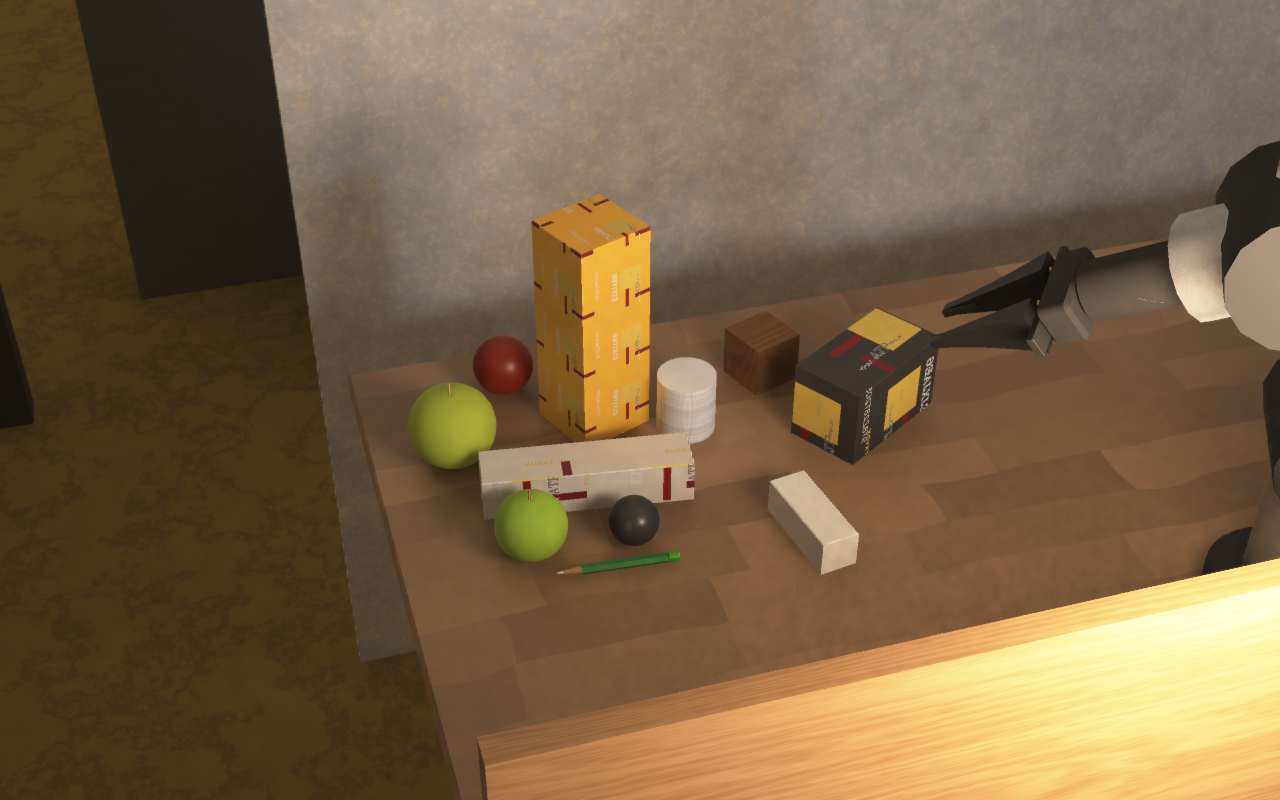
Query: How far back is the surface at column 1062, row 204 relative to the pencil located at column 623, row 563, as seen by the camera? I need it in meters. Roughly is fine. Return JSON.
Result: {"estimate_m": 0.8}
Query: Checking: how far is the box located at column 863, row 385 from my camera right now? I need it in meters. Roughly is fine. Return JSON.
Result: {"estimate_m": 1.4}
Query: Determine whether the surface at column 1223, row 358 or the surface at column 144, row 546 is closer to the camera. Return JSON.
Result: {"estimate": "surface at column 1223, row 358"}
Query: Please tell me the depth of the cylinder located at column 686, row 398 as seen from the camera. I need it in meters. Roughly is fine. Return JSON.
Result: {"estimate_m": 1.4}
